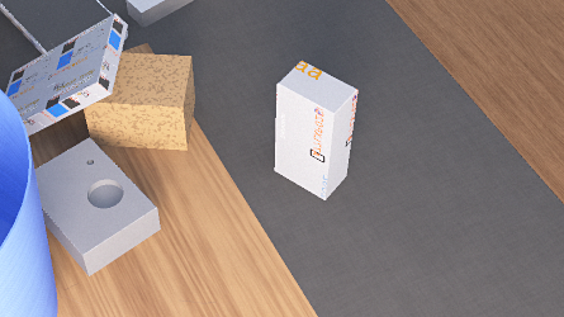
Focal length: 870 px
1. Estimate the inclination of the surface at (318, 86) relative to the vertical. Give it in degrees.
90
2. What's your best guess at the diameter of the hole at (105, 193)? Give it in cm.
2.6
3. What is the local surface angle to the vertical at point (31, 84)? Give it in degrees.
54
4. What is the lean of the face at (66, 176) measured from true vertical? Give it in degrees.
90
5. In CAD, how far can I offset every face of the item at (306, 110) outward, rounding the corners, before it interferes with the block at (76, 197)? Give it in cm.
9.9
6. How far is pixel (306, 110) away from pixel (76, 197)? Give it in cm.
17.2
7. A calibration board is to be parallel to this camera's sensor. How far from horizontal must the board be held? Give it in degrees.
39
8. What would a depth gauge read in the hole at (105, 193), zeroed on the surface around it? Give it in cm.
0.6
